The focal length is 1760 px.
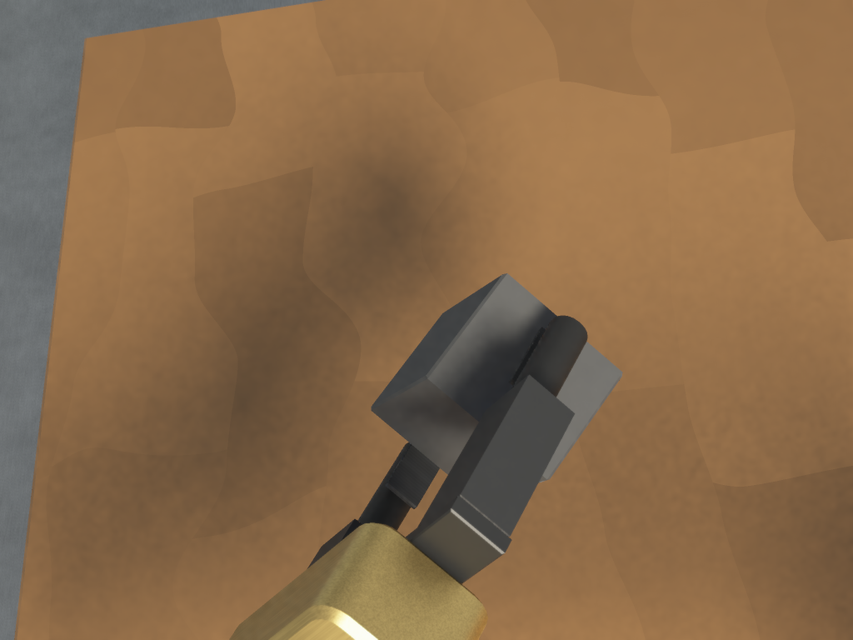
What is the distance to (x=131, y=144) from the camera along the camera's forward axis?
35.04 inches

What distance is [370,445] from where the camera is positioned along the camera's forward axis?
2.457ft

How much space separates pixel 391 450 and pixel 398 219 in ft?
0.43

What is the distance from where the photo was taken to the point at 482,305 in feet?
1.78

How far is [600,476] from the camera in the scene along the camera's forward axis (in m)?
0.72

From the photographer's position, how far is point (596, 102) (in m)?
0.85

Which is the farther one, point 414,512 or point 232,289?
point 232,289

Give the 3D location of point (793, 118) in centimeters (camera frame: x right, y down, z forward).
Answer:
(17.2, -9.4, 82.6)

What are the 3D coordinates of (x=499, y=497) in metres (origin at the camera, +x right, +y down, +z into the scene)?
(0.019, 0.047, 0.464)

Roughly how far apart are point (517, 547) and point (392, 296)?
147 mm

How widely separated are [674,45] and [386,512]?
385 millimetres

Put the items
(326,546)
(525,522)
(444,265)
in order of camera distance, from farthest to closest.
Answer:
(444,265)
(525,522)
(326,546)

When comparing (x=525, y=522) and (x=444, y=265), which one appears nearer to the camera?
(x=525, y=522)

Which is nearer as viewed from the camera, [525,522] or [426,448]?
[426,448]

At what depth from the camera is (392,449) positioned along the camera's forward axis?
74.6cm

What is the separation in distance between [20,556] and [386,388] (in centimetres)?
102.0

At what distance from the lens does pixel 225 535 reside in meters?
0.73

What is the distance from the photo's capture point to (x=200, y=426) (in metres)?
0.77

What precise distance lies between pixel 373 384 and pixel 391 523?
0.20 m

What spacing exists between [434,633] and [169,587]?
29.2 centimetres

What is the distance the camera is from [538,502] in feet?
2.35

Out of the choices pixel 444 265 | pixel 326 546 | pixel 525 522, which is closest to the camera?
pixel 326 546

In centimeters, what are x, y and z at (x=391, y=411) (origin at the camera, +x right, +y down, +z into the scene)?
(-1.1, 3.0, 57.2)
